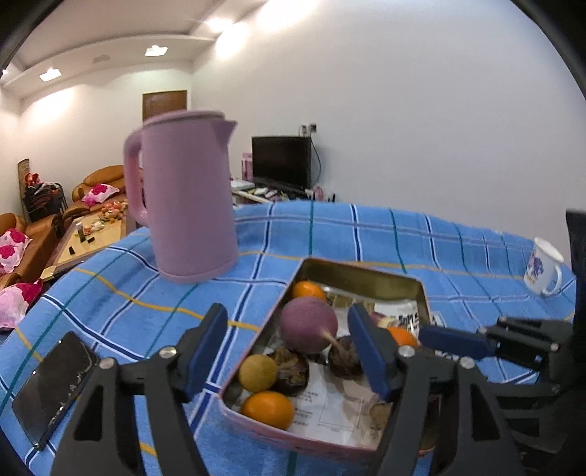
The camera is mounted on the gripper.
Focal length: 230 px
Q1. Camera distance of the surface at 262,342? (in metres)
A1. 0.18 metres.

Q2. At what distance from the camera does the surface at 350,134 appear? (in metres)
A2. 1.45 metres.

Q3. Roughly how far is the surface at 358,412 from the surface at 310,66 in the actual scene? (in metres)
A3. 2.16 metres.

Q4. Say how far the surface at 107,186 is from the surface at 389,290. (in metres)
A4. 3.68 metres.

